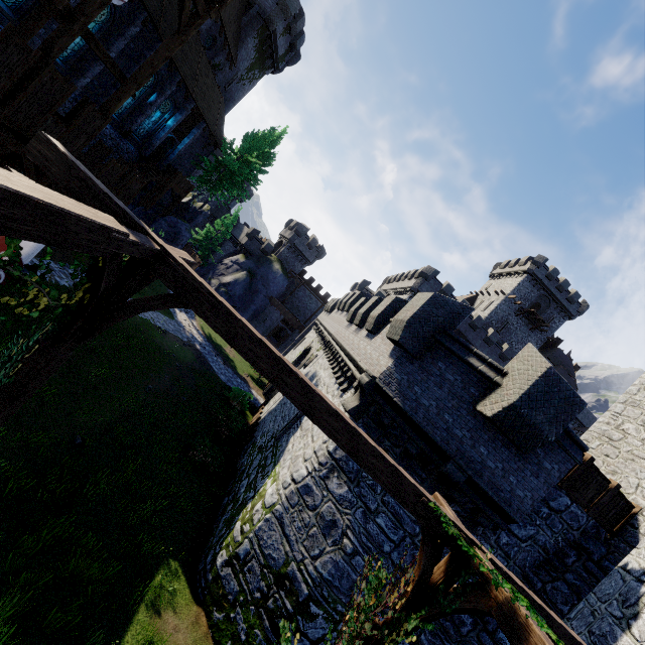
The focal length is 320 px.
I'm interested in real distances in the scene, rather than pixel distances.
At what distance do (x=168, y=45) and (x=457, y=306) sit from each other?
14.1 m

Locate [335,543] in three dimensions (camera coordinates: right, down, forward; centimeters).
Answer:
(34, 602, 877)

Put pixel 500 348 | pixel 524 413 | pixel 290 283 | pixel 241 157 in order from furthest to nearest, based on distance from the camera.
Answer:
pixel 290 283, pixel 500 348, pixel 241 157, pixel 524 413

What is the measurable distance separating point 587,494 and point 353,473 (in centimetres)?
670

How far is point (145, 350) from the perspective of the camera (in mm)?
17188

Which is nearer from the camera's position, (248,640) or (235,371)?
(248,640)

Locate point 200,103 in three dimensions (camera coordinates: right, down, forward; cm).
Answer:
(-987, -1767, 2600)

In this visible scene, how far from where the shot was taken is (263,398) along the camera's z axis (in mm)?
28797

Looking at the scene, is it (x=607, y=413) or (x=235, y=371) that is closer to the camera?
(x=607, y=413)

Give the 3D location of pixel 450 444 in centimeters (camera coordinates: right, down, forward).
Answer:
(324, 308, 812)

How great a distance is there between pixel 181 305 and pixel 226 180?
31.0m

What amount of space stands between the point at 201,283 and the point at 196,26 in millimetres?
13810

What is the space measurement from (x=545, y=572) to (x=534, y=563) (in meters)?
0.29

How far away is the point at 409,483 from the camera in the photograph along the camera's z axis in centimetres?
448

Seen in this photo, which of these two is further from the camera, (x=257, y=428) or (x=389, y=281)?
(x=389, y=281)

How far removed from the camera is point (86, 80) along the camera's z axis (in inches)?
693

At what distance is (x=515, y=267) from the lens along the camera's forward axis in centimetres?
5306

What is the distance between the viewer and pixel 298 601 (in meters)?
8.56

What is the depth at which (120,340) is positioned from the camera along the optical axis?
15.3 m

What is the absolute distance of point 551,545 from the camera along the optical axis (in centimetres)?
930

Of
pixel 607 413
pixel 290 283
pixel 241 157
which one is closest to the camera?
pixel 607 413

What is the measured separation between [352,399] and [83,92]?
22.9m

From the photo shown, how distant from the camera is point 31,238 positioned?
229 cm
